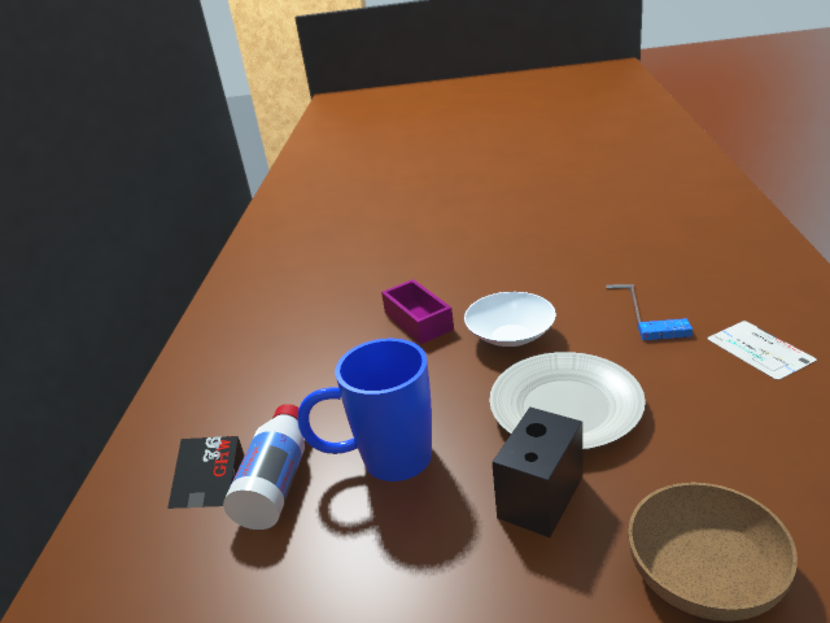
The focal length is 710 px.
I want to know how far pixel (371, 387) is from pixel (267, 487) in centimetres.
12.6
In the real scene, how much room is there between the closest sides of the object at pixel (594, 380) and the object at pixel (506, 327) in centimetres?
1.8
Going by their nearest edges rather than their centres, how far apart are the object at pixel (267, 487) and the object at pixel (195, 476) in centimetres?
1.6
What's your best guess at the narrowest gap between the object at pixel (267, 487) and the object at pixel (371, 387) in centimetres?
1.4
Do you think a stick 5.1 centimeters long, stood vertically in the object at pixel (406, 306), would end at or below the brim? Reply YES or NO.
NO.
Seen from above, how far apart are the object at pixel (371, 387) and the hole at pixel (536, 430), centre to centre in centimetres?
13.0
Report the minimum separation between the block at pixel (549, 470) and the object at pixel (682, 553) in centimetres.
5.5
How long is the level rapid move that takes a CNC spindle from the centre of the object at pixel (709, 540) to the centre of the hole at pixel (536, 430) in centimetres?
13.9
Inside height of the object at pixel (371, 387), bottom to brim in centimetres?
10.1
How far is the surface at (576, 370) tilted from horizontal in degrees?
24
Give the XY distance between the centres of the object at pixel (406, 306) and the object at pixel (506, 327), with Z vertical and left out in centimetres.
11.4
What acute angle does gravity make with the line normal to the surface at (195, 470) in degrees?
25
